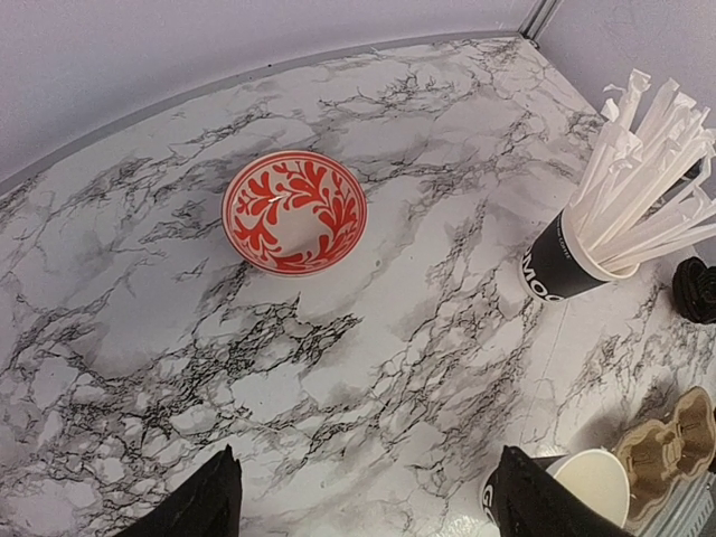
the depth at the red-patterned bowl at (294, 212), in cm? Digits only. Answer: 33.6
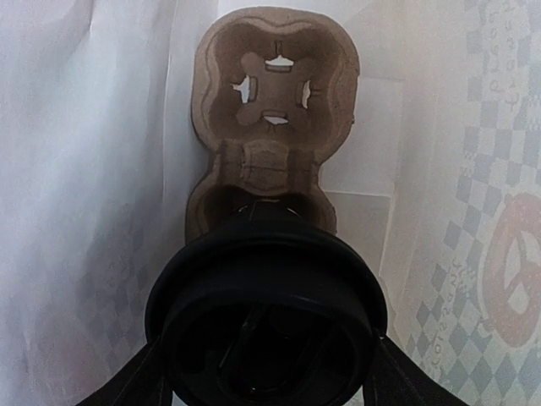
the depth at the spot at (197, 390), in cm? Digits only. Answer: 8.1
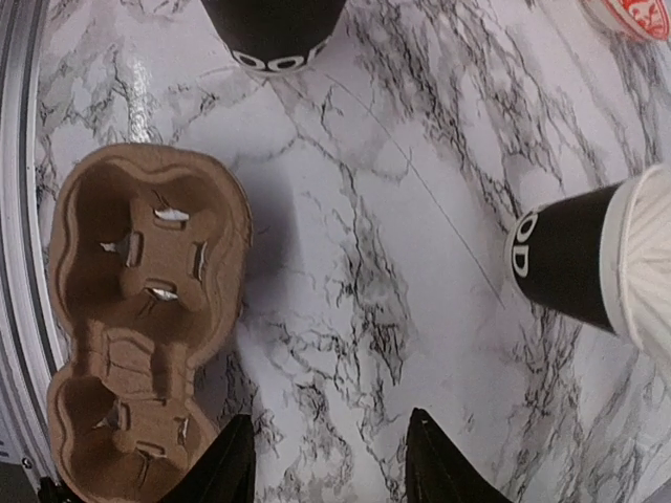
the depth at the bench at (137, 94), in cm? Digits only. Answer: 18.9
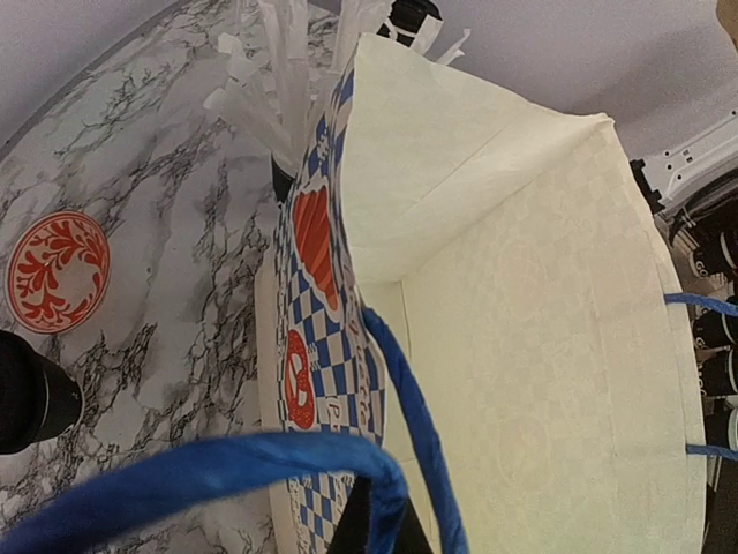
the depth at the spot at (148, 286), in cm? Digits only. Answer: 33.7
